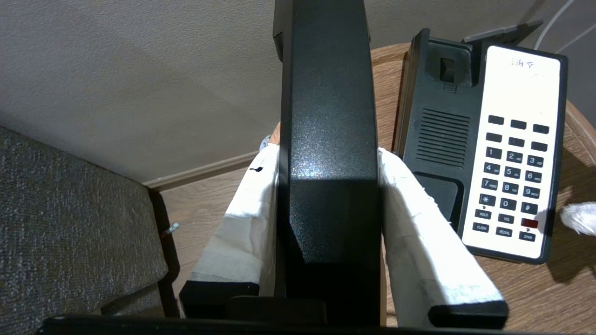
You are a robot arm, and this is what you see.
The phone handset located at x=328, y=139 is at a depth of 9.9 cm.
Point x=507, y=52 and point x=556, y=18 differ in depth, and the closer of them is point x=507, y=52.
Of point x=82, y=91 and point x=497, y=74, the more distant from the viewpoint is point x=82, y=91.
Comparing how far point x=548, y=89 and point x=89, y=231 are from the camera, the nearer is point x=548, y=89.
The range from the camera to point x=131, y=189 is 69.3 cm.
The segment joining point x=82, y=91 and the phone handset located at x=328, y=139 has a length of 44.1 cm.
